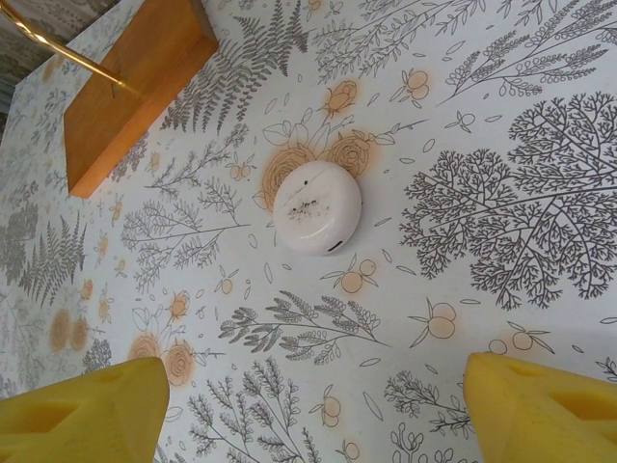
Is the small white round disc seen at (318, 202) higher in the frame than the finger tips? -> yes
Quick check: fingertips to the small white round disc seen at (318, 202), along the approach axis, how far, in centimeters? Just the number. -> 10.3
